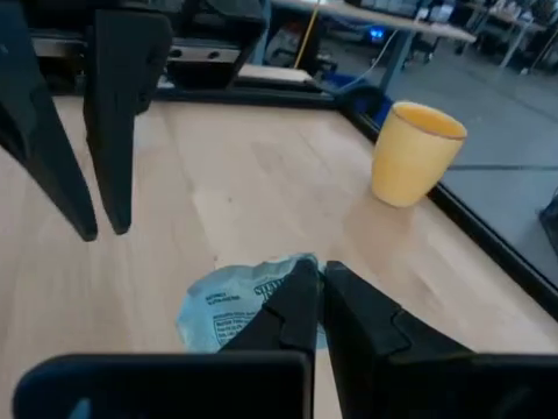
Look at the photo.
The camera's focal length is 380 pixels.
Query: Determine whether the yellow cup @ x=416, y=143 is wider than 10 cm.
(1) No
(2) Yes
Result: 1
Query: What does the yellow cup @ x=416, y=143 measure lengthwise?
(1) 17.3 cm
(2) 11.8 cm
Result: 2
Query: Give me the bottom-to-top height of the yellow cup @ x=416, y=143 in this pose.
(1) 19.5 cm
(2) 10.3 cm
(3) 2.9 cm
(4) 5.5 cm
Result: 2
